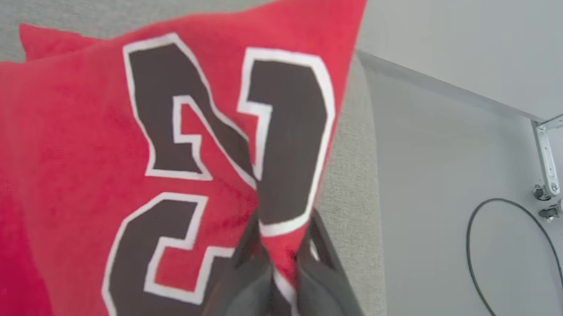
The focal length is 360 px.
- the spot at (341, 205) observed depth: 285 millimetres
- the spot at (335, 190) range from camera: 290 millimetres
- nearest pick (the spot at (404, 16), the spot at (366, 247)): the spot at (366, 247)
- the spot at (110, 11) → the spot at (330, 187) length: 213 millimetres
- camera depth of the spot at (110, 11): 269 millimetres
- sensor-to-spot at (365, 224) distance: 290 millimetres
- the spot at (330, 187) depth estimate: 287 millimetres
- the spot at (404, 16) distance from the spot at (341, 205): 487 millimetres
